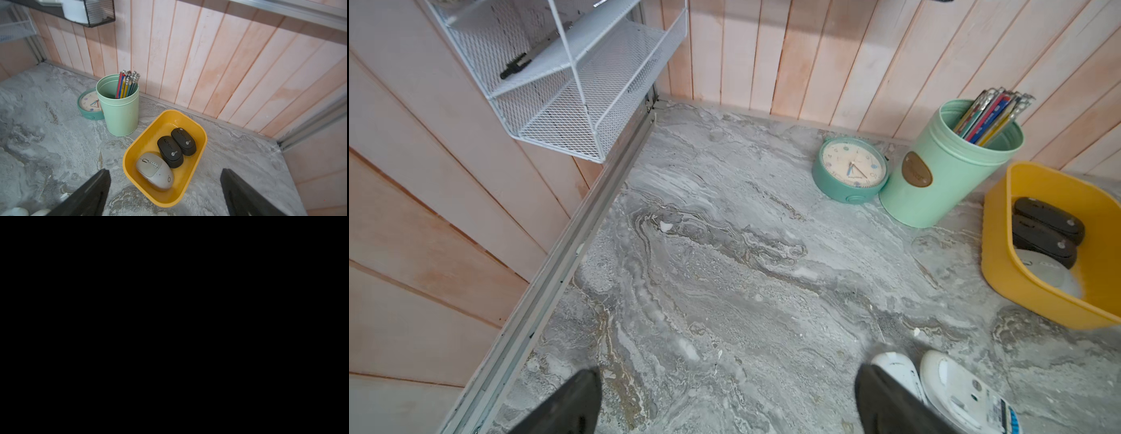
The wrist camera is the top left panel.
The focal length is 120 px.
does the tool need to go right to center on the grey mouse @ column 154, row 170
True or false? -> false
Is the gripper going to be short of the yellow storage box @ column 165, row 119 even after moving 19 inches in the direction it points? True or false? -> false
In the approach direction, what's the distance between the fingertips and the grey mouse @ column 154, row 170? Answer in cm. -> 14.3 centimetres
